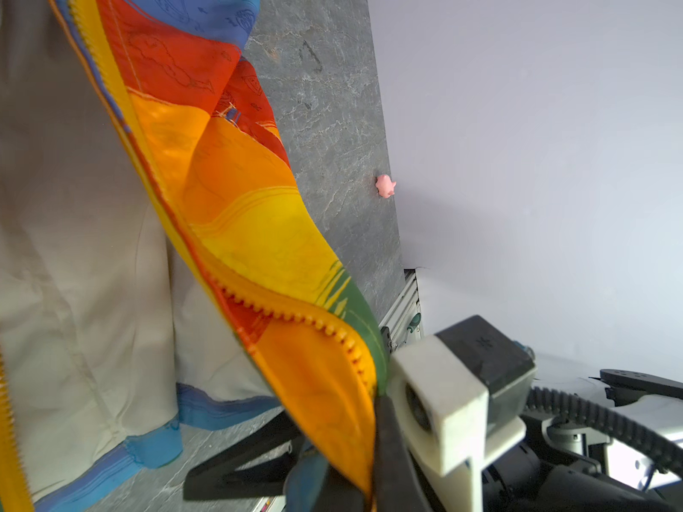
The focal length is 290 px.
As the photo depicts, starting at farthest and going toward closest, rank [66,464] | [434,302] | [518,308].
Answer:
[434,302] > [518,308] > [66,464]

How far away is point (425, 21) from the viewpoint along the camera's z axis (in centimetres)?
53.8

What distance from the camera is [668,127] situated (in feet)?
1.399

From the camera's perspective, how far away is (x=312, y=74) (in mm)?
382

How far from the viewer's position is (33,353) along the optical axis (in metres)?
0.153

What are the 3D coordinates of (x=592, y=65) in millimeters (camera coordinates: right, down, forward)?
(419, -297, 446)

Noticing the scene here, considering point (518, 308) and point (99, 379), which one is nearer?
point (99, 379)

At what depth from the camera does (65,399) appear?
0.541ft

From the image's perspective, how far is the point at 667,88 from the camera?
1.354 ft

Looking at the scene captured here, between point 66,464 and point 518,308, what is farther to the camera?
point 518,308

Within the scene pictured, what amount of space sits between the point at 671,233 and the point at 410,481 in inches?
27.71

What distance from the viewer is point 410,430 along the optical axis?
0.100m

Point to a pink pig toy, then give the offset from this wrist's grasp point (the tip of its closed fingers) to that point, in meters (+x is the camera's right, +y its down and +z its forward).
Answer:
(385,186), offset (0.079, -0.173, 0.446)

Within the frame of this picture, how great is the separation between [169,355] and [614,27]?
2.336ft

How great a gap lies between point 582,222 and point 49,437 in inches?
28.77

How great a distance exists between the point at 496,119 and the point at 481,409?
0.592 m

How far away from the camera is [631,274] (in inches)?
20.26

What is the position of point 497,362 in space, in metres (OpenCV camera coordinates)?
(0.053, 0.034, 0.095)
